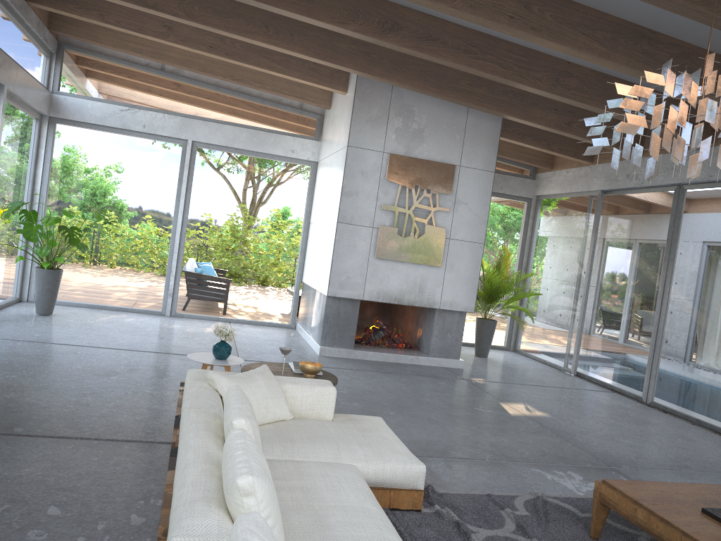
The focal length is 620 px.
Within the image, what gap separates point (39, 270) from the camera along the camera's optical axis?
314 inches

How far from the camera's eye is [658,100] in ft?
22.5

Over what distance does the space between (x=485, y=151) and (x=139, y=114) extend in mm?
5051

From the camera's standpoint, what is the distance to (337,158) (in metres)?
8.38

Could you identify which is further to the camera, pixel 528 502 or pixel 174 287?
pixel 174 287

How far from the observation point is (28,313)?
8.12 metres

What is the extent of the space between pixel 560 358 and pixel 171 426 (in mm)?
6759

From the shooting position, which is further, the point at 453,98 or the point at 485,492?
the point at 453,98

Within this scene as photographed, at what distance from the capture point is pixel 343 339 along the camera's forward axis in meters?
8.16

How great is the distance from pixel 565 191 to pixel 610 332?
2.46m

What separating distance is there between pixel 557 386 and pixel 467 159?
3189 millimetres

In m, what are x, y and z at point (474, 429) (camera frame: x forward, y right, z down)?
(5.48, 1.00, 1.39)

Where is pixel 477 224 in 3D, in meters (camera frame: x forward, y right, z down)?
(8.35, 1.57, -0.62)

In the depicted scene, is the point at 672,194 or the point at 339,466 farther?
the point at 672,194

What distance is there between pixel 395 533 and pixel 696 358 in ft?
19.1

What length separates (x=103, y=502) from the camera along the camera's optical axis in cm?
314

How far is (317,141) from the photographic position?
32.3 feet

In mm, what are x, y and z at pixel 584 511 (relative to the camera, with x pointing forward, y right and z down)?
(3877, 1392, 1497)

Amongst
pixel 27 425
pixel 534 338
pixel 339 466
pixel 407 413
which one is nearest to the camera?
pixel 339 466

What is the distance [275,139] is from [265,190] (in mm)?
809

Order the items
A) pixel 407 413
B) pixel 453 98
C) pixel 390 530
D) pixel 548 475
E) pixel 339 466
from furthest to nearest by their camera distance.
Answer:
pixel 453 98, pixel 407 413, pixel 548 475, pixel 339 466, pixel 390 530

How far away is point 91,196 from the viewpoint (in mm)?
9167

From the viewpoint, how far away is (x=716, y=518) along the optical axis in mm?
3085
